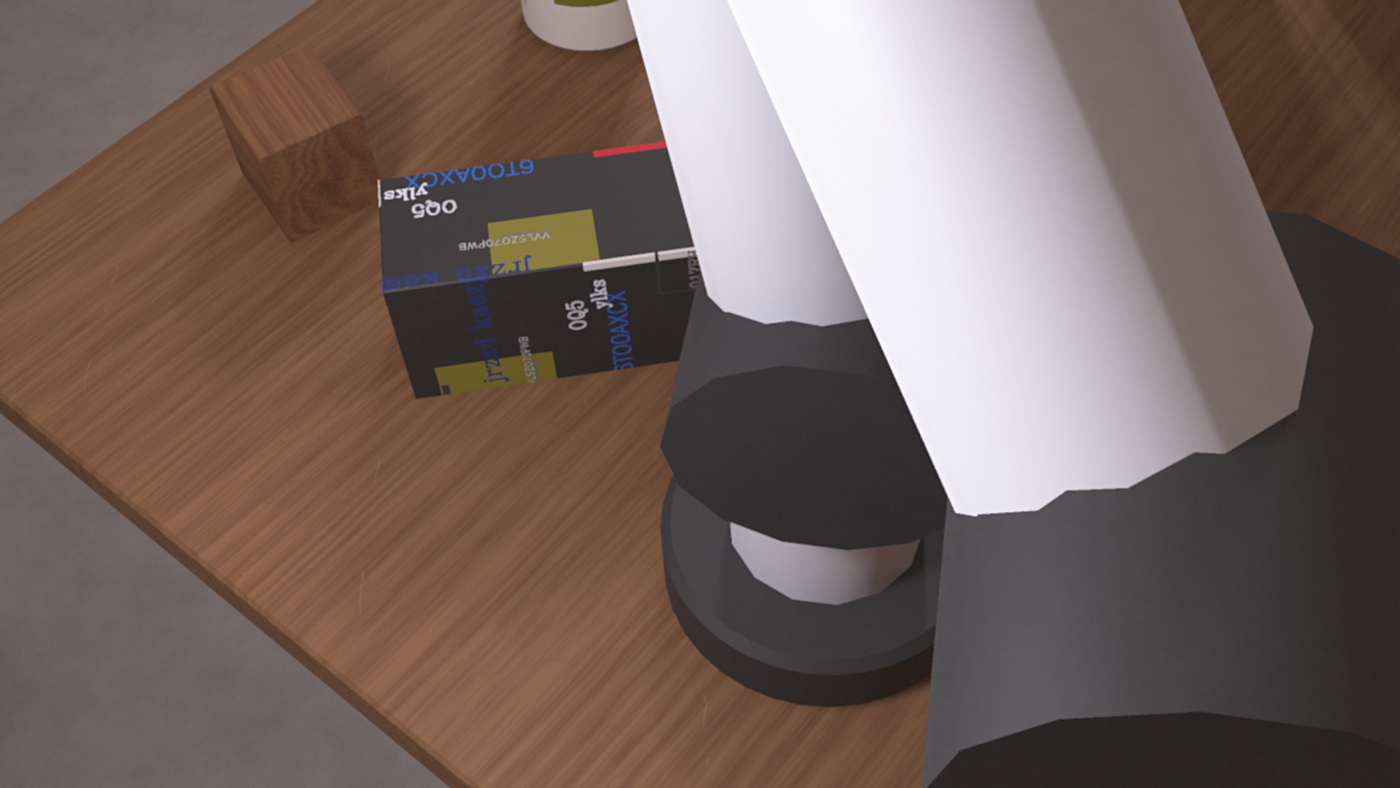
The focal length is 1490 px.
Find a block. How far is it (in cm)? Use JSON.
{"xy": [299, 142], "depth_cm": 66.8}
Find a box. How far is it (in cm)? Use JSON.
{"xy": [537, 268], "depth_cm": 59.6}
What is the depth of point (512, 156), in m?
0.737
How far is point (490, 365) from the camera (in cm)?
63.8
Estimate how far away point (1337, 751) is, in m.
0.223
